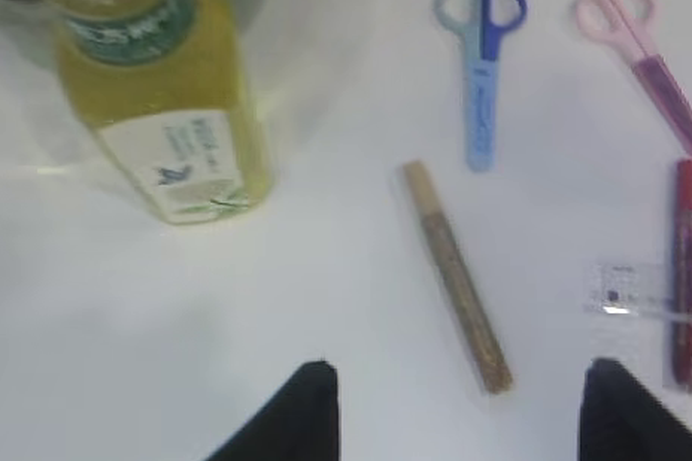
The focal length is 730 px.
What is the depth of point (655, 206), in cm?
40.7
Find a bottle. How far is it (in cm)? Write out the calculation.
Location: (146, 44)
Endpoints: (58, 70), (228, 10)
Apparent size = sqrt((228 - 58)**2 + (70 - 10)**2) = 180 px
True size ~ 6.1 cm
Distance = focal length * true size / apparent size = 730 * 6.1 / 180 = 24.7 cm
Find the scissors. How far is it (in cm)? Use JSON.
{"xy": [479, 33], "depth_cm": 42.7}
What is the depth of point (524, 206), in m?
0.397
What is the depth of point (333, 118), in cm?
40.1
